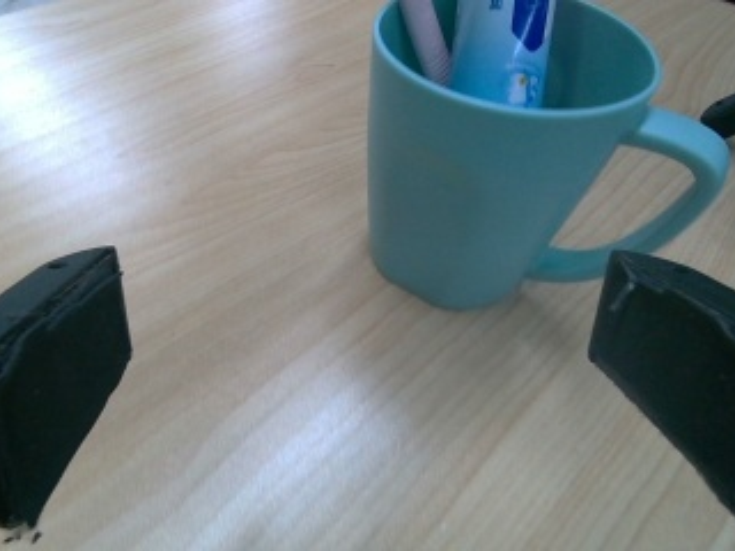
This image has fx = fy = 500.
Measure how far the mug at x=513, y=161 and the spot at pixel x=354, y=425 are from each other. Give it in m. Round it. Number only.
0.10
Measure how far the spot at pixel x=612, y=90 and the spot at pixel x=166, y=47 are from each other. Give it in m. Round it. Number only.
0.29
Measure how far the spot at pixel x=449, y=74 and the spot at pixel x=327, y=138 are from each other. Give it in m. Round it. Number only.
0.12
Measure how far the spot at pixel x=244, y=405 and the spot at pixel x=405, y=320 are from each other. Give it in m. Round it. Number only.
0.07
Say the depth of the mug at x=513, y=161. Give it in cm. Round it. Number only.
15
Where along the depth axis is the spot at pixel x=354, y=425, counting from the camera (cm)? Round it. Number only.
18
